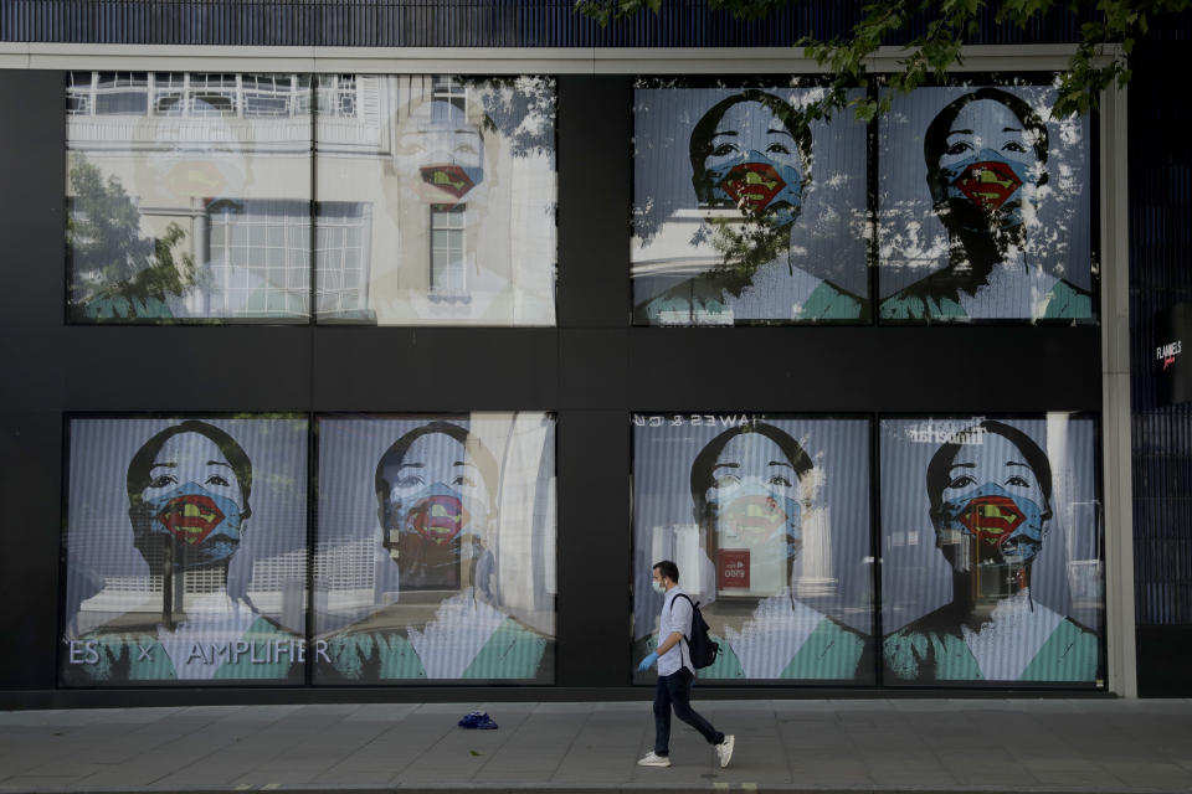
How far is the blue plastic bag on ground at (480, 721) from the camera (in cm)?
1172.7
